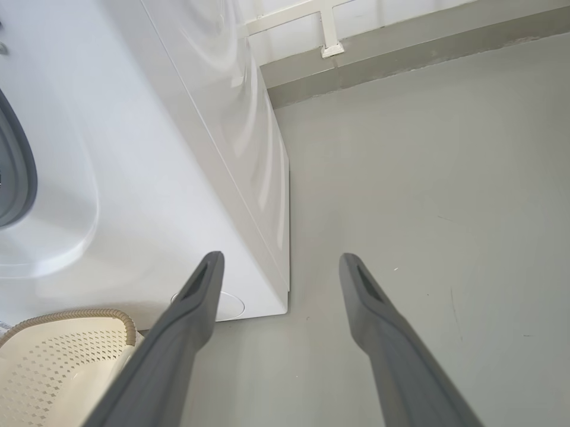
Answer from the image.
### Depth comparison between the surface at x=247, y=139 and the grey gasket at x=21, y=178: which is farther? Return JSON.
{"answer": "surface at x=247, y=139"}

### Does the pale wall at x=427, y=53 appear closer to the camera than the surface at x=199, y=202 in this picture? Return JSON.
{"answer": false}

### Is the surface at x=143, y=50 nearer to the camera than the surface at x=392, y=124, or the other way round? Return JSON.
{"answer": "surface at x=143, y=50"}

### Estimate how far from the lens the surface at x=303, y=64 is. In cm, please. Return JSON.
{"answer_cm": 85.8}

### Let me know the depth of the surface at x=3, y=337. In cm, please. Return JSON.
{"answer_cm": 40.9}

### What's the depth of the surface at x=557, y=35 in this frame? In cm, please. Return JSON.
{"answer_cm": 71.7}

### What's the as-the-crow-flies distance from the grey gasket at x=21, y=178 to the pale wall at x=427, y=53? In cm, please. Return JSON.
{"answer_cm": 90.5}

